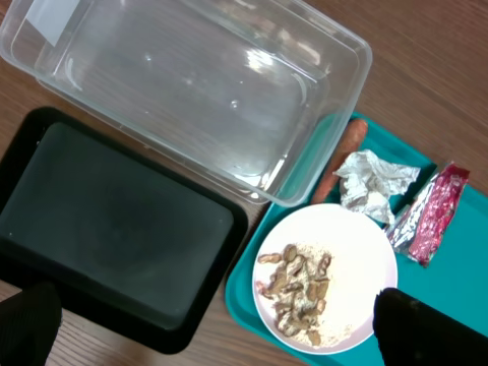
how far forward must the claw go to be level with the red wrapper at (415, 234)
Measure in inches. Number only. 10.5
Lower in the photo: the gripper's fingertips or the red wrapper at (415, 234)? the gripper's fingertips
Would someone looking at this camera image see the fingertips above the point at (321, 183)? no
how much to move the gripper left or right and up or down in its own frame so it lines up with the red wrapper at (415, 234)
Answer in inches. right 9.6 and down 6.4
